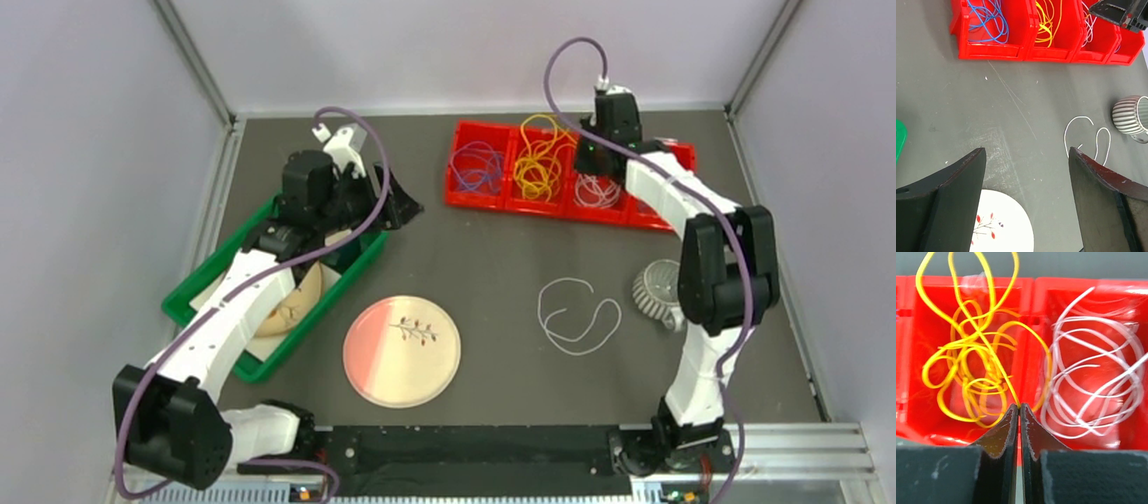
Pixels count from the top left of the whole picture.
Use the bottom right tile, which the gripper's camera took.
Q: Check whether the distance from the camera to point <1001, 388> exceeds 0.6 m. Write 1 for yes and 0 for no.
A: 0
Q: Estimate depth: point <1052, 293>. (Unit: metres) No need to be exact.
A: ~0.16 m
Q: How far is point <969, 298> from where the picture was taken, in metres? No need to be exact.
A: ~0.20 m
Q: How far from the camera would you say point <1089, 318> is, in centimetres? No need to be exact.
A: ~22 cm
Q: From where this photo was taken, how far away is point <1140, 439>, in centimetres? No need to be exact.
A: ~20 cm
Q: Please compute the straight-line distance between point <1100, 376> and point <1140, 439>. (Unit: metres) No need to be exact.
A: ~0.07 m
